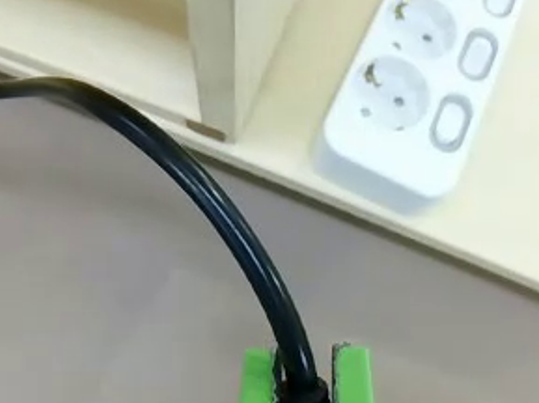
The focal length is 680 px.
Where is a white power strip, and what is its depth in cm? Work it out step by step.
Pixel: (405, 116)
Endpoints: (372, 26), (496, 77)
Size in the image = sqrt((496 - 372)**2 + (77 - 26)**2) = 134 px
Actual size ~ 6.7 cm
Distance from the camera = focal length * actual size / size in the image = 680 * 6.7 / 134 = 34.0 cm
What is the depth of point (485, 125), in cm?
36.0
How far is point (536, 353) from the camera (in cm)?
38.4
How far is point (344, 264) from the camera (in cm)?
38.8
